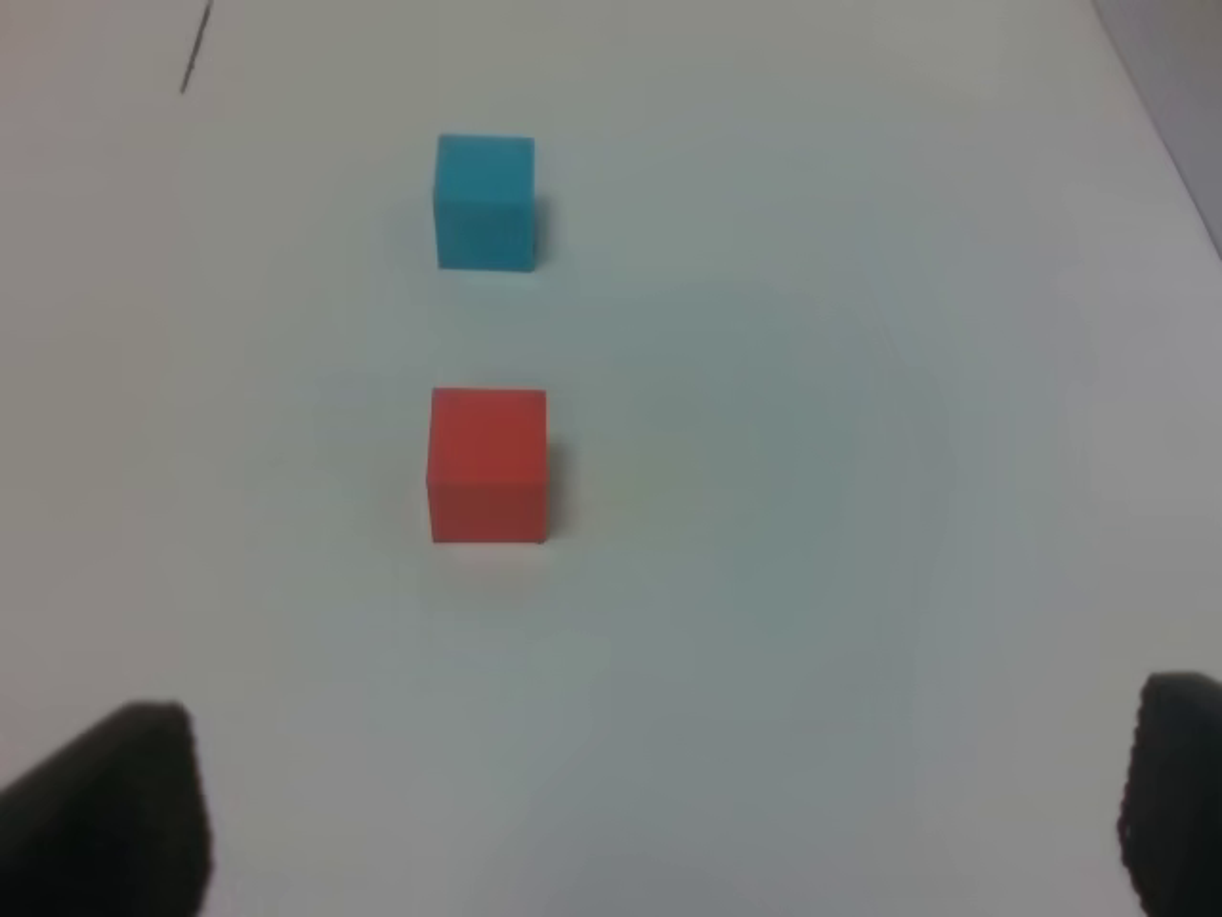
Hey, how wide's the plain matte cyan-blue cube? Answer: 40 millimetres
